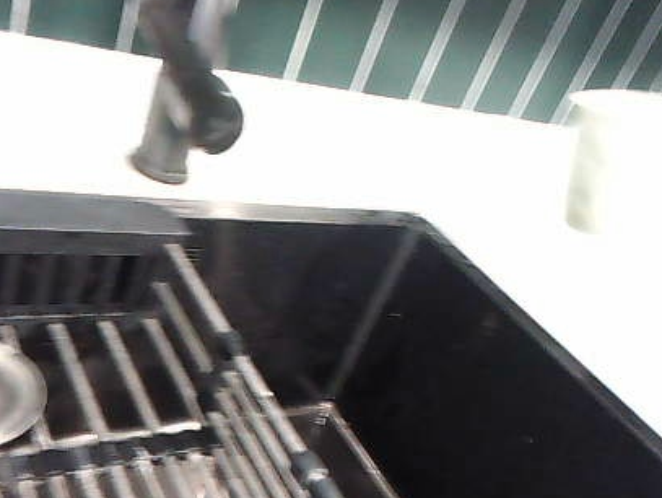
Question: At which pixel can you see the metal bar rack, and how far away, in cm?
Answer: (39,463), 36.9 cm

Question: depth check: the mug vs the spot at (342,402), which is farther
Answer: The spot at (342,402)

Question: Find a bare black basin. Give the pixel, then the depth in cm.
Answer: (529,463), 53.9 cm

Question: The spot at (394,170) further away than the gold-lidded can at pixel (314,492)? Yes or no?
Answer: The camera can't see the gold-lidded can from here.

